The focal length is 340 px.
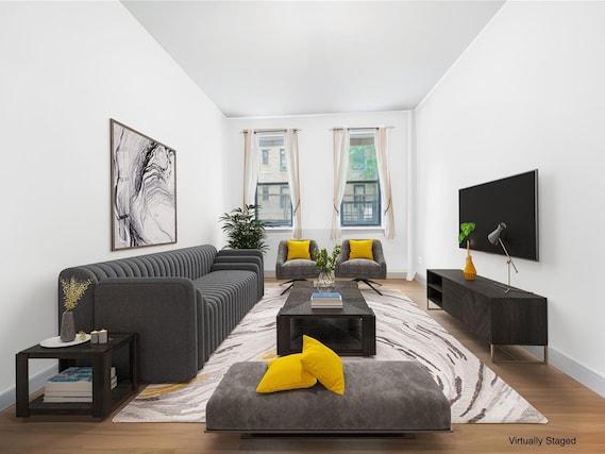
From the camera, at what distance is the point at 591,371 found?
231cm

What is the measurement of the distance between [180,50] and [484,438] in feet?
15.9

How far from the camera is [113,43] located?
10.6 ft

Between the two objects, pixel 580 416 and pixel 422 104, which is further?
pixel 422 104

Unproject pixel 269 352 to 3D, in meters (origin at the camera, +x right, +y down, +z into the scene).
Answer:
(-0.29, 1.12, 3.01)

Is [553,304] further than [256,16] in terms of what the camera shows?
No

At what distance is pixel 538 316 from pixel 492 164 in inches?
67.5

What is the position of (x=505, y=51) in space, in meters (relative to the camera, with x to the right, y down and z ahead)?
(2.04, -1.76, 3.36)

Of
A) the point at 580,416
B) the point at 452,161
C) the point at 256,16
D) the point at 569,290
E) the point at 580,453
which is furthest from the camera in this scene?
the point at 452,161

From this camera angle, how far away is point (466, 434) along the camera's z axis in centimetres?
183

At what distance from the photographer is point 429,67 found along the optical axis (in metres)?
4.79

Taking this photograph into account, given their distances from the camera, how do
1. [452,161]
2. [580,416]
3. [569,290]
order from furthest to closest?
[452,161] → [569,290] → [580,416]

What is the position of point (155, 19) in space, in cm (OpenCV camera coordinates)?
(-156, -221, 362)

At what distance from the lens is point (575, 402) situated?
2135 mm

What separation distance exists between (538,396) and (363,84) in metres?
4.64

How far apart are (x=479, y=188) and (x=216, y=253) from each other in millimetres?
3663

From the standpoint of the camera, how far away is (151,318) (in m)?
2.40

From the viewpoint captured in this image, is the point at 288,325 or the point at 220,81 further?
the point at 220,81

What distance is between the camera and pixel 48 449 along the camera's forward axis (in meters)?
1.77

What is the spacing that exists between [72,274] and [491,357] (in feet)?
10.9

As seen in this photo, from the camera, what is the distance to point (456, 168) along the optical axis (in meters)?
4.63

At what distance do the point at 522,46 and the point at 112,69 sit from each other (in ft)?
12.5

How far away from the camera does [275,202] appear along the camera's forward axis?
707 centimetres
